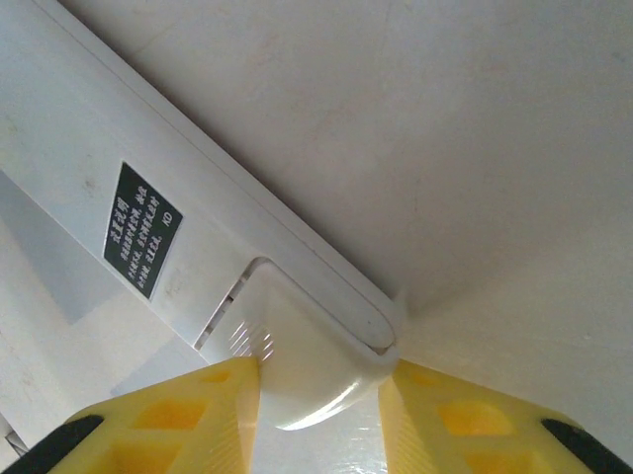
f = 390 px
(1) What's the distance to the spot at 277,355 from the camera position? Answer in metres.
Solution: about 0.086 metres
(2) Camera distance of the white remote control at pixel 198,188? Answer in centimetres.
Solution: about 8.1 centimetres
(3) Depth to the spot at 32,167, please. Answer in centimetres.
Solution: about 10.2 centimetres
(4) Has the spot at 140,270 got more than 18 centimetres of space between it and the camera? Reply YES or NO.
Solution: NO
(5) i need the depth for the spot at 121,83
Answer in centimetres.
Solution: about 8.5 centimetres
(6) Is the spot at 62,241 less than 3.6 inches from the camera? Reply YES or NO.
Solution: NO
